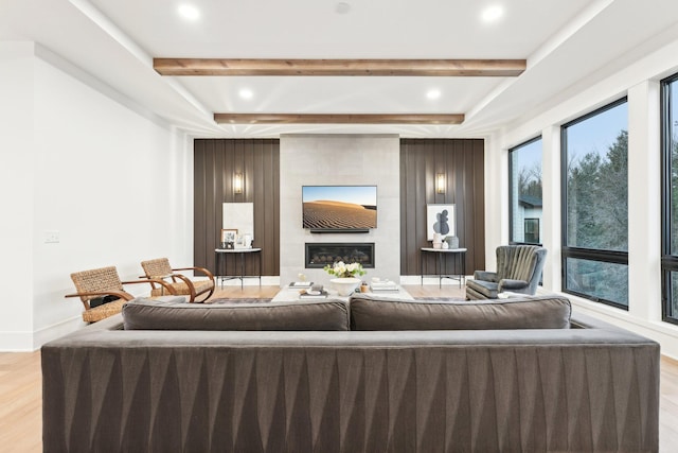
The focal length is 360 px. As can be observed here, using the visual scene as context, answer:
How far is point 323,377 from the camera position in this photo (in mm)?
1423

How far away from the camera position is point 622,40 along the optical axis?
3.27 m

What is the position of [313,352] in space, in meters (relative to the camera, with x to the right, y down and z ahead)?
(-0.10, 0.50, 1.43)

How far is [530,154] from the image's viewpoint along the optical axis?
573 cm

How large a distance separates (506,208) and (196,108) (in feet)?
17.5

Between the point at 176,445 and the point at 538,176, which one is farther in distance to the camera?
the point at 538,176

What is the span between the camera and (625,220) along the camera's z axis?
373 cm

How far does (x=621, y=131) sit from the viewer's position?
12.6 ft

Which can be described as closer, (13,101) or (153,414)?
(153,414)

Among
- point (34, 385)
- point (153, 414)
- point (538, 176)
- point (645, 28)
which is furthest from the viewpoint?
point (538, 176)

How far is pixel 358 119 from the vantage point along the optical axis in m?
5.71

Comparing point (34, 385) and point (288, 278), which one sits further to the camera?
point (288, 278)

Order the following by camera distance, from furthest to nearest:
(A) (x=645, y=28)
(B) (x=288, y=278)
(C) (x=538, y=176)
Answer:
(B) (x=288, y=278) > (C) (x=538, y=176) > (A) (x=645, y=28)

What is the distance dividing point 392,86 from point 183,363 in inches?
160

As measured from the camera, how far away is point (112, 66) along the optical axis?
3777 millimetres

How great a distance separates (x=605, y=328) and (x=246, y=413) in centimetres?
157

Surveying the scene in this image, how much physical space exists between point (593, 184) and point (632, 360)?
11.6 ft

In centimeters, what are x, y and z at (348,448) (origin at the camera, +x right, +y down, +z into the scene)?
(4, 88, 142)

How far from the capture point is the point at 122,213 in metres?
4.61

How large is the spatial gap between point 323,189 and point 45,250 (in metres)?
4.04

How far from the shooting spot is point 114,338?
1464mm

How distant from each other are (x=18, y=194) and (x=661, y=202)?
5878mm

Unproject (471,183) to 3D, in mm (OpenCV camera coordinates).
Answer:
(2567, -839, 6934)
